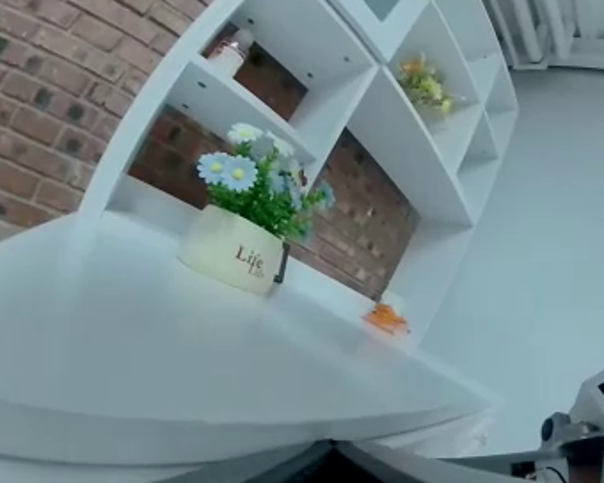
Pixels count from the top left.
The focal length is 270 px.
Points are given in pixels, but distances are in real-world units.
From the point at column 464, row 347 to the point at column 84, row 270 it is 124.2 centimeters.
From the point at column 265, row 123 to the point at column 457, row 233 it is 84.1 centimeters.
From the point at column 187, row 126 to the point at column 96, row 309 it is 65.5 centimeters.
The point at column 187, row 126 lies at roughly 64.2 centimeters from the camera.
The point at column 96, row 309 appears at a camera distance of 9.7 centimeters.
